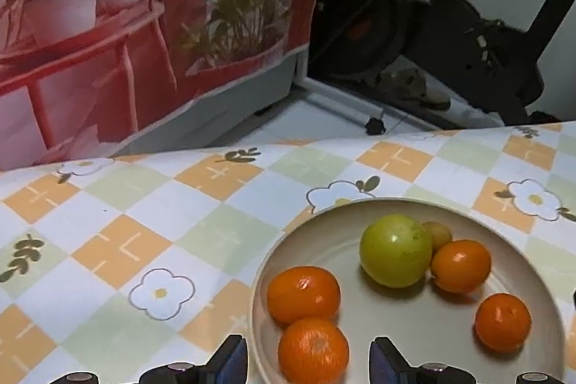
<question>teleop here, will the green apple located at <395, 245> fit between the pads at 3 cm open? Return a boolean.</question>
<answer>False</answer>
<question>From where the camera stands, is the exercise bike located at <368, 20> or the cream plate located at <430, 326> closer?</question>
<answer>The cream plate.</answer>
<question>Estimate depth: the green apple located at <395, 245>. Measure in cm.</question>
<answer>27.8 cm.</answer>
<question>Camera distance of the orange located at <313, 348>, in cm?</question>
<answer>23.7 cm.</answer>
